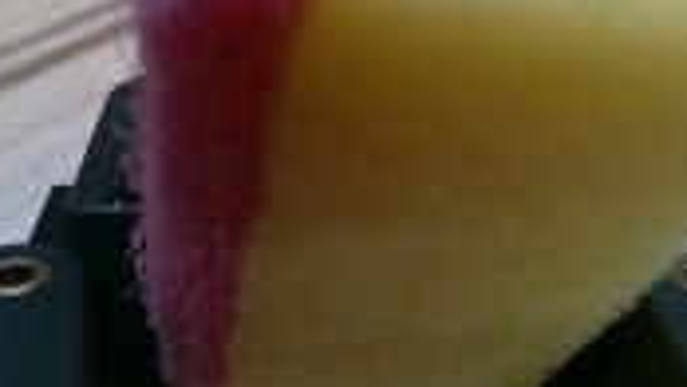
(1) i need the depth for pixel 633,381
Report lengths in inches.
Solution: The camera is 3.0 inches from pixel 633,381.
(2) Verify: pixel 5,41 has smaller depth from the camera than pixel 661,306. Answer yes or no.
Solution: no
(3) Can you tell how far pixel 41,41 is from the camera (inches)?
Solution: Maybe 7.2 inches.
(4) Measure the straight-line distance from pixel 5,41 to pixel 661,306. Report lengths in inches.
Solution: Just about 6.0 inches.
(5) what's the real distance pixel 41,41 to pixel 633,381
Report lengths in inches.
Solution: About 5.8 inches.
